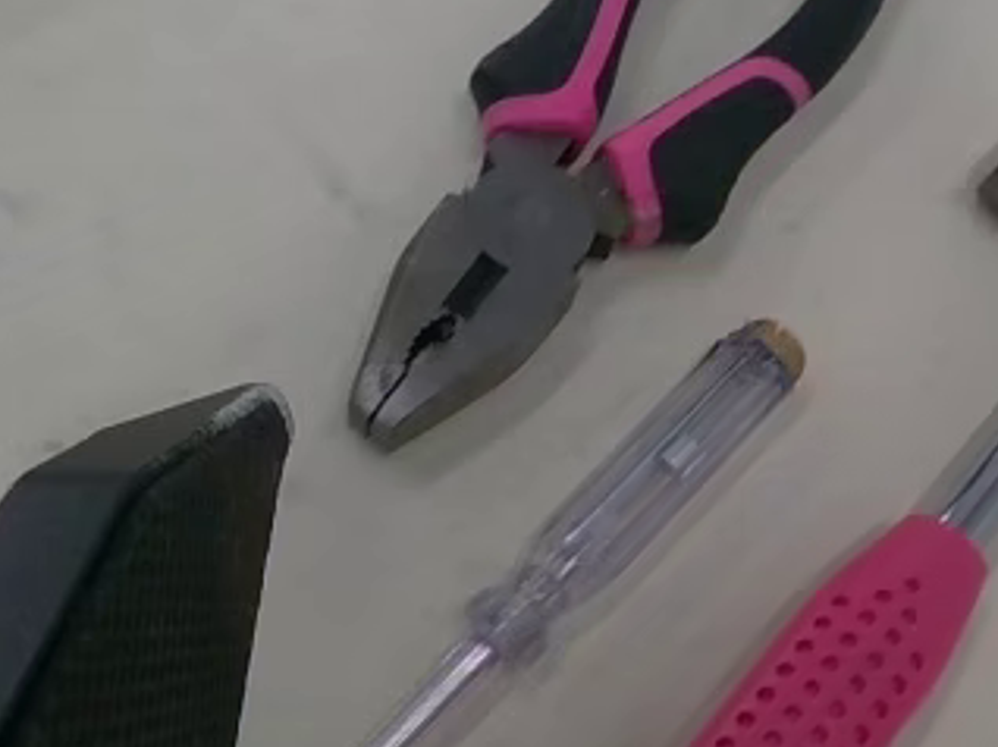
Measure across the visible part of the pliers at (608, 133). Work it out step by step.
True span ≈ 4.7 cm
Opposite edges: (504, 44), (714, 224)
Span in pixels = √((714 − 504)² + (224 − 44)²) = 277 px
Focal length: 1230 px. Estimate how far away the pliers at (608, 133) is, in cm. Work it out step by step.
Distance from the camera = focal length × true span ÷ span in pixels = 1230 × 4.7 ÷ 277 = 20.9 cm
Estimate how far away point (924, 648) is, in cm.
18.2
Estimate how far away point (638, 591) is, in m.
0.193
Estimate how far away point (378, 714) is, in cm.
18.0
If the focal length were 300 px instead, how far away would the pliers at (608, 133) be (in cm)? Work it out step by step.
Distance from the camera = focal length × true span ÷ span in pixels = 300 × 4.7 ÷ 277 = 5.1 cm
